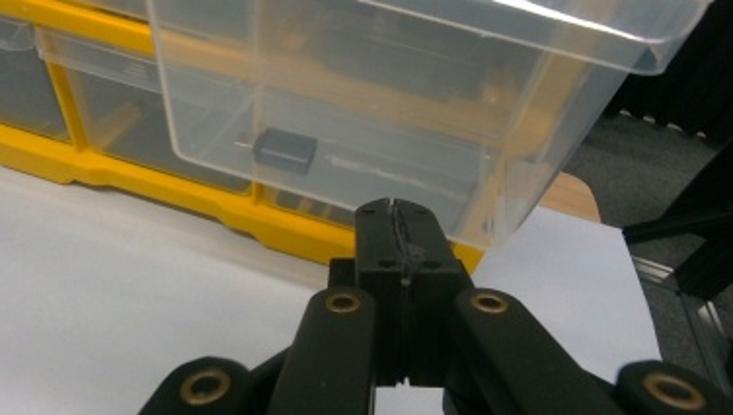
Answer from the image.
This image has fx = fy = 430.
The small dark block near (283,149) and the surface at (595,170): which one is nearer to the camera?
the small dark block near (283,149)
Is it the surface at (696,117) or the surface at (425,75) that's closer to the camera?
the surface at (425,75)
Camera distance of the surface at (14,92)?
approx. 24.6 centimetres
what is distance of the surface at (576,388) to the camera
approx. 5.4 centimetres
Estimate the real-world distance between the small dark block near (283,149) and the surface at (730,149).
approx. 130.2 centimetres
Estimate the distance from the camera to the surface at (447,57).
approx. 18.3 centimetres
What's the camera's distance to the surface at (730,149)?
approx. 106.5 centimetres
